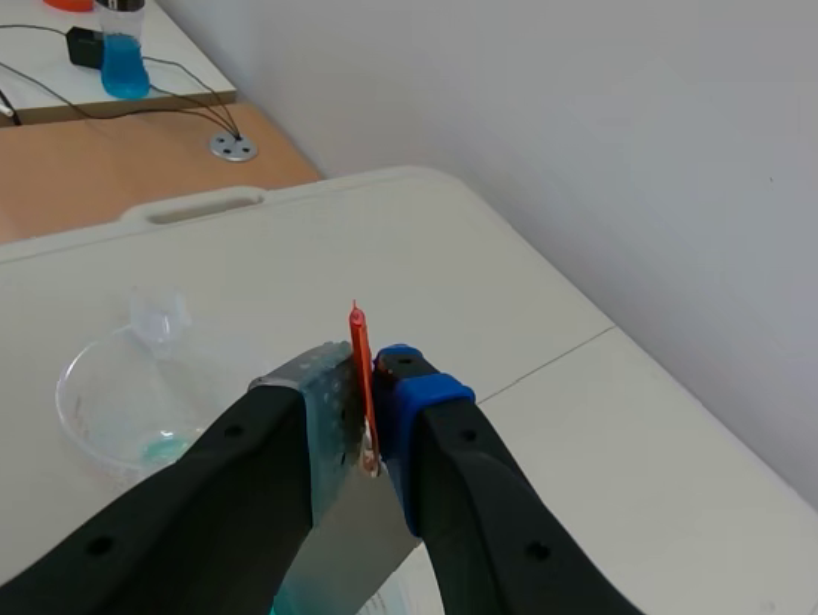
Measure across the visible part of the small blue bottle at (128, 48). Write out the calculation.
Actual span ≈ 5.3 cm
Endpoints: (104, 50), (141, 48)
Span in pixels = sqrt((141 - 104)^2 + (50 - 48)^2) = 37 px
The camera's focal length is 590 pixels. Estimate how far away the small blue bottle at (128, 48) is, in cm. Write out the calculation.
Distance = focal length * actual span / span in pixels = 590 * 5.3 / 37 = 84.5 cm
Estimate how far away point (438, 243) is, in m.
0.556
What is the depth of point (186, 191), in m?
0.834
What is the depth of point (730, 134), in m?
0.488
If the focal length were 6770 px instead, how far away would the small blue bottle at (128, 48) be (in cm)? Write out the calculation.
Distance = focal length * actual span / span in pixels = 6770 * 5.3 / 37 = 969.8 cm
